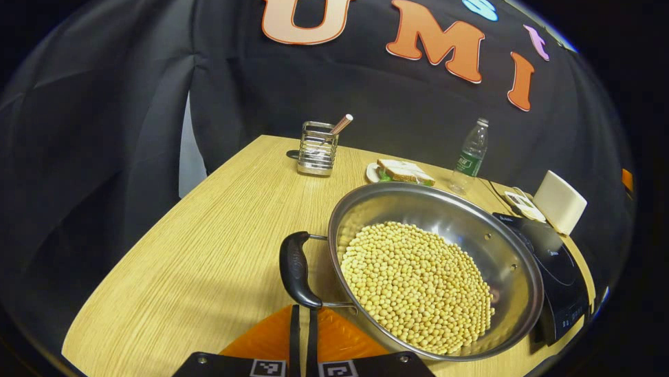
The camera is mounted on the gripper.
**Question:** How far is the table at pixel (192, 272) from me, looking through this camera? Tell me briefly.
**Answer:** The z-distance from the camera to the table at pixel (192, 272) is 7.0in.

**Question:** is the camera less than 4in away from the pot at pixel (435, 267)
Reply YES or NO.
**Answer:** NO

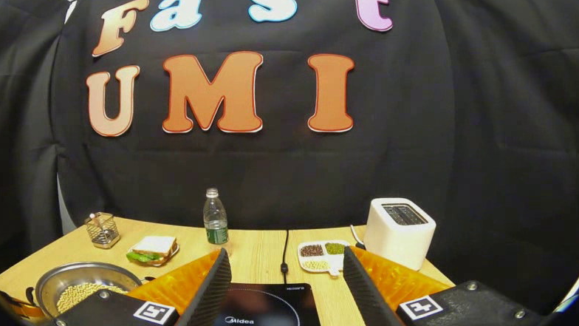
**Question:** How far is pixel (401, 245) from me, looking through this camera? Tell me briefly.
**Answer:** The z-distance from the camera to pixel (401, 245) is 16.9in.

**Question:** is the camera less than 45in away from pixel (97, 145)
Reply YES or NO.
**Answer:** YES

